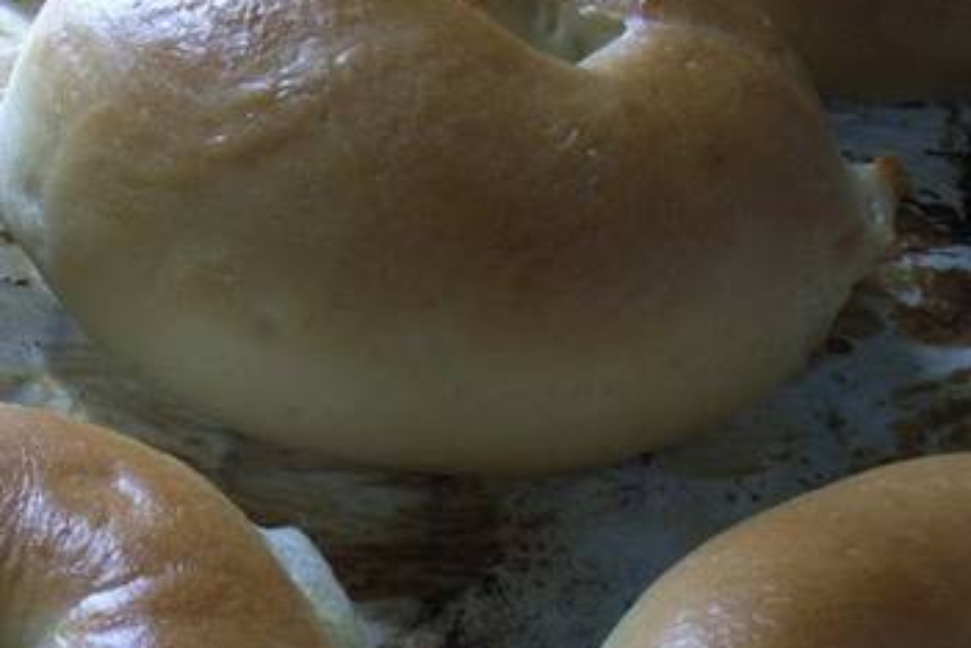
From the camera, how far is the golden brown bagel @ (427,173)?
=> about 326 millimetres
